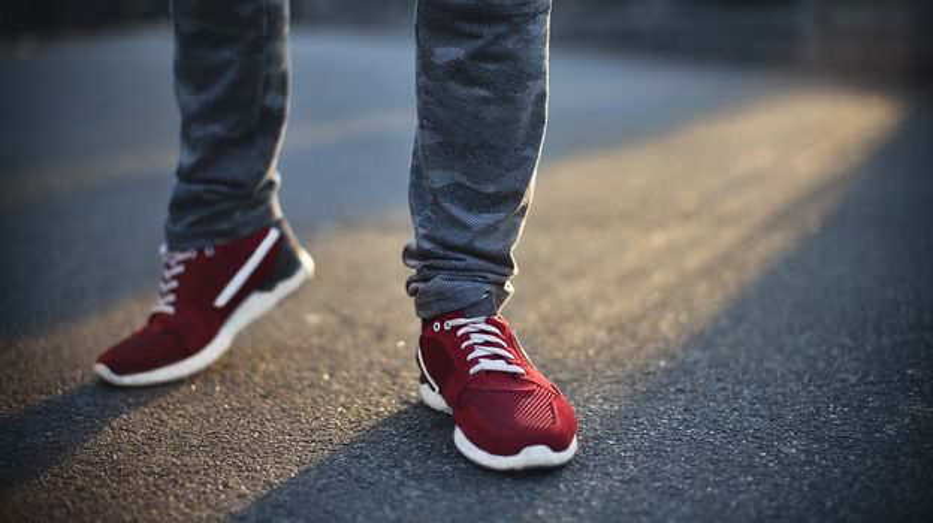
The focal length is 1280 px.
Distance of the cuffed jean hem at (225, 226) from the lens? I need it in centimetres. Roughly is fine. 140 centimetres
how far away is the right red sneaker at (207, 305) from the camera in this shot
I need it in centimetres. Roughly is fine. 139 centimetres
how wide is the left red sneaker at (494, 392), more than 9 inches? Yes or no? no
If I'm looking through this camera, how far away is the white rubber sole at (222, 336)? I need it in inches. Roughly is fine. 55 inches
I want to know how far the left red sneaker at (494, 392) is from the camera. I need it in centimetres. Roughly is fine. 119 centimetres
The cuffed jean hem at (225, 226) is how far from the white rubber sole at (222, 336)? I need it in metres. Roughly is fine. 0.12 metres
